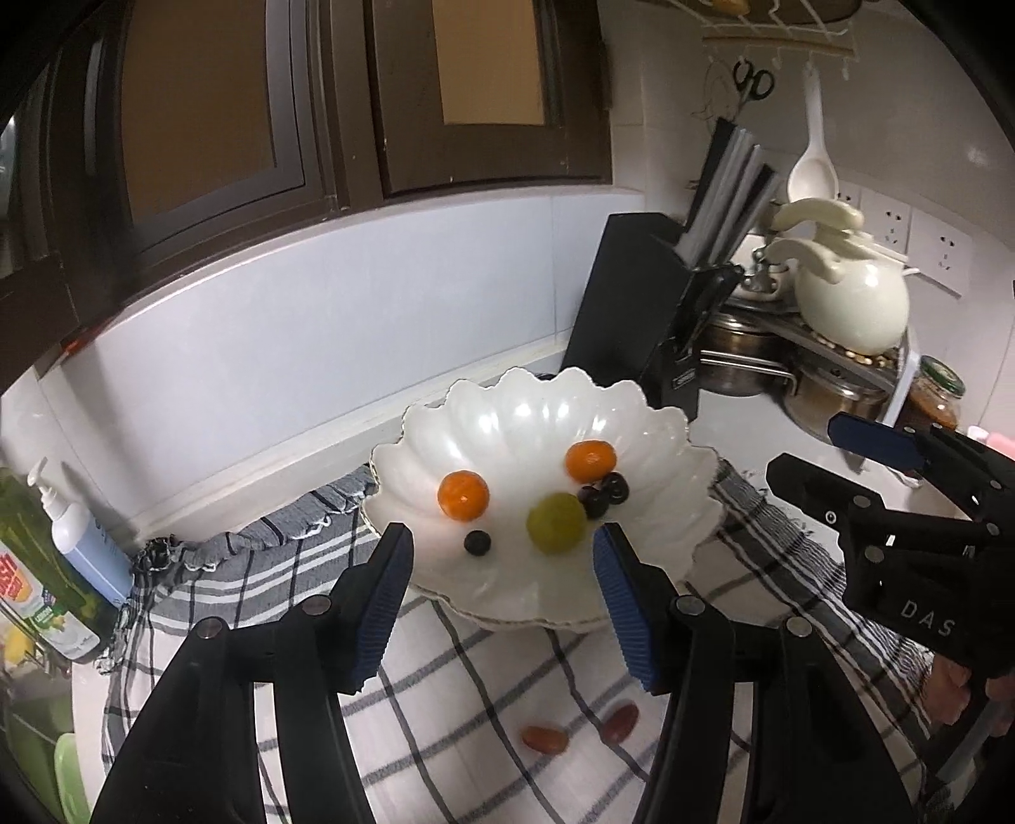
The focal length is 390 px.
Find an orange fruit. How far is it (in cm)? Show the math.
Position in the image: (463, 496)
Endpoints: (437, 495), (489, 495)
Apparent size = 489 − 437 = 52 px
Physical size ≈ 4.4 cm
Distance from the camera = focal length × physical size ÷ apparent size = 390 × 4.4 ÷ 52 = 33.0 cm
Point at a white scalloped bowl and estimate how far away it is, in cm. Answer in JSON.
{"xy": [512, 430], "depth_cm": 40.5}
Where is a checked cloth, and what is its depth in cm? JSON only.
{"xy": [435, 727], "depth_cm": 19.8}
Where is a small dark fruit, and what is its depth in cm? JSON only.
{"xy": [477, 542], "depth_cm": 30.2}
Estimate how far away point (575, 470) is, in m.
0.340
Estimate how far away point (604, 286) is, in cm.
37.0
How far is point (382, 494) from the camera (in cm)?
30.0
